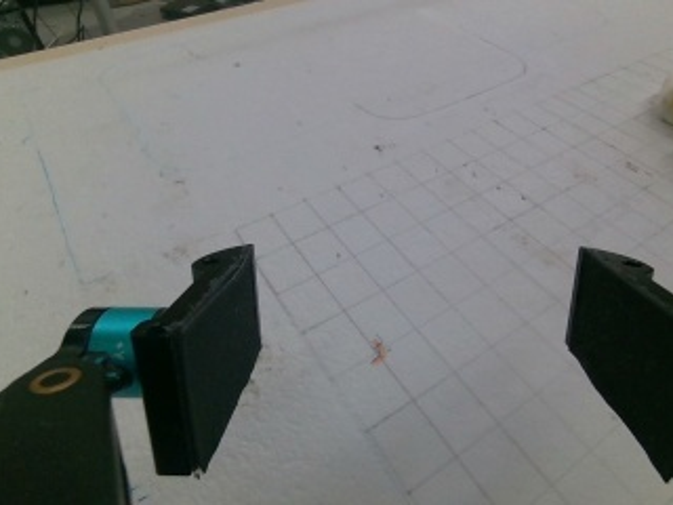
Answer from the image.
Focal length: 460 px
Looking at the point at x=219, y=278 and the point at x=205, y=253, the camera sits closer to the point at x=219, y=278.
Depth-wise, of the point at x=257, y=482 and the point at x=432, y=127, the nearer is the point at x=257, y=482.
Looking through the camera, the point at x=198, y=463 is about 3 inches away.
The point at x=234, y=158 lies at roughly 11 inches from the camera.
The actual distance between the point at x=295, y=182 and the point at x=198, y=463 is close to 8 inches.
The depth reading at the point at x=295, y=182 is 10 inches.
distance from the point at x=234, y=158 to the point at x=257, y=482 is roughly 7 inches
